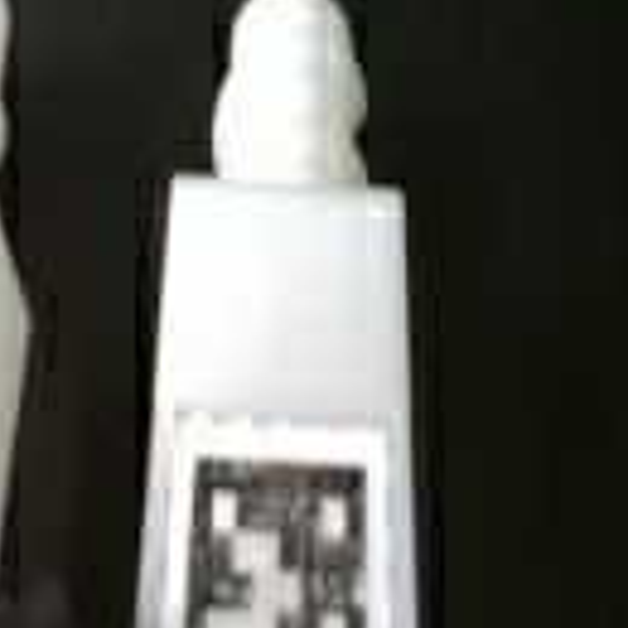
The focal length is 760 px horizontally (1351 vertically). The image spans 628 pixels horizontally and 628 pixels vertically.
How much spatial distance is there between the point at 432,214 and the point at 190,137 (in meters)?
0.044

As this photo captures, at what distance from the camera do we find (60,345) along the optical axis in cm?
12.4

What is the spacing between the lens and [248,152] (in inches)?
4.39

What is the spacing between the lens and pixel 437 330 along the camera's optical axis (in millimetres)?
127

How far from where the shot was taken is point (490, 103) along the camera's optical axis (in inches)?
5.57

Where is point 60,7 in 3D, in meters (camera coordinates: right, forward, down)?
(-0.048, 0.144, -0.033)

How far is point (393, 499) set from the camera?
0.286 feet

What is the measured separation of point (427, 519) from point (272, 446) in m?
0.038

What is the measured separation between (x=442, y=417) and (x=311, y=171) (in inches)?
1.30

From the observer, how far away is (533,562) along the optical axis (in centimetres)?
11.7

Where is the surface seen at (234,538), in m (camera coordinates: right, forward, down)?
(-0.009, 0.086, 0.014)

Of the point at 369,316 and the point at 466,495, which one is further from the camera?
the point at 466,495

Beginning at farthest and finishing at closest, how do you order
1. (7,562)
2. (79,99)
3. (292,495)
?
(79,99)
(7,562)
(292,495)

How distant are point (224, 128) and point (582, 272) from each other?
0.063 m

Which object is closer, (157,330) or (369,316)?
(369,316)

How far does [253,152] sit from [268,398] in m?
0.028

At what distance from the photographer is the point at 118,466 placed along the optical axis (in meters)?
0.119

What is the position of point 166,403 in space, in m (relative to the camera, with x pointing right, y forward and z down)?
(-0.017, 0.091, 0.006)

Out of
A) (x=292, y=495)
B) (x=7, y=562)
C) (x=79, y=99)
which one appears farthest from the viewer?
(x=79, y=99)

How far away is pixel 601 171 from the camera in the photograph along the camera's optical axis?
0.452ft

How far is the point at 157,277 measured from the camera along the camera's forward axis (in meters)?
0.128

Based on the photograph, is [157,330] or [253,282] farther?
[157,330]
